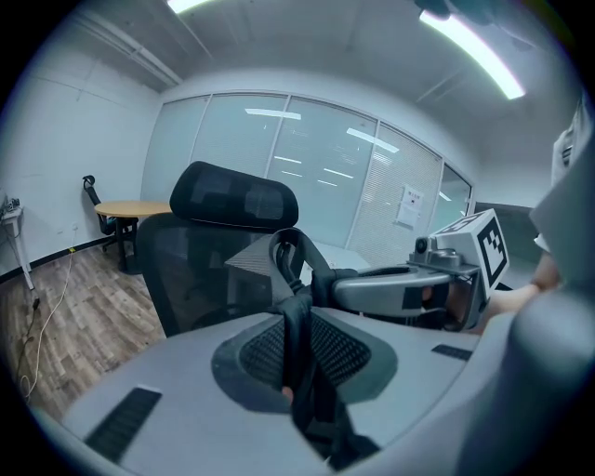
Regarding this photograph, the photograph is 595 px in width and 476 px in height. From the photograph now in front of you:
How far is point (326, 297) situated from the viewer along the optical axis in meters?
0.115

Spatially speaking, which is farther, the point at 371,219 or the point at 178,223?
the point at 371,219

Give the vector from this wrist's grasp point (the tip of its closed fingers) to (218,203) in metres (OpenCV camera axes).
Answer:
(-0.212, -0.149, 0.225)

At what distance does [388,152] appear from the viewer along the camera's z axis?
1255 mm

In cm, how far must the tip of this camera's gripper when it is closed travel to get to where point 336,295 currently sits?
2.7

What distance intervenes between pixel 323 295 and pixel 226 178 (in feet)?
1.278

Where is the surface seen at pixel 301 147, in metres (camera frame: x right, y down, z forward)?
(0.049, -0.962, 1.308)

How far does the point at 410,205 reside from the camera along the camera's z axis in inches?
54.26

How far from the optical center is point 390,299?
8.9cm

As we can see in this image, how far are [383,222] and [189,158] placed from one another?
97.63 inches

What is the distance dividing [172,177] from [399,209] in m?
2.890

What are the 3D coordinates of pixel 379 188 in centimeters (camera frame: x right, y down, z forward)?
(90.9, -56.4, 136.0)

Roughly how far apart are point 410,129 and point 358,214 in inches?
51.02

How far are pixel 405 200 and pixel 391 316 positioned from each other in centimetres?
182.7

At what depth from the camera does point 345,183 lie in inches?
54.06

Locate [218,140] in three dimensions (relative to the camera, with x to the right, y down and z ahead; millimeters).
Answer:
(-906, -1150, 1309)

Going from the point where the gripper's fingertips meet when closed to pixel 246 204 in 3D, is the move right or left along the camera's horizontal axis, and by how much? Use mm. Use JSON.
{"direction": "left", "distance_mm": 152}

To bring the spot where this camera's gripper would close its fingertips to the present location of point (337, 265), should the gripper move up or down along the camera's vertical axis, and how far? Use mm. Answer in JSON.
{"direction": "down", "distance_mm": 131}

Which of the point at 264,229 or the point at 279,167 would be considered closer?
the point at 264,229

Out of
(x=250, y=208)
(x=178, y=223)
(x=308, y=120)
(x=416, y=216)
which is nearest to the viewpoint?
(x=178, y=223)

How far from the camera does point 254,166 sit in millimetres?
1374

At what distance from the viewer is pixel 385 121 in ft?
3.802

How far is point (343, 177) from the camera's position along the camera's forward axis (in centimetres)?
135.8

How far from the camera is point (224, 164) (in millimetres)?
1374

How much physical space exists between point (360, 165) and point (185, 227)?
158.8cm

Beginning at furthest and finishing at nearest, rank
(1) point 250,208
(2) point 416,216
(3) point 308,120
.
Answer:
(2) point 416,216, (3) point 308,120, (1) point 250,208

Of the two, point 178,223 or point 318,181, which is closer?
point 178,223
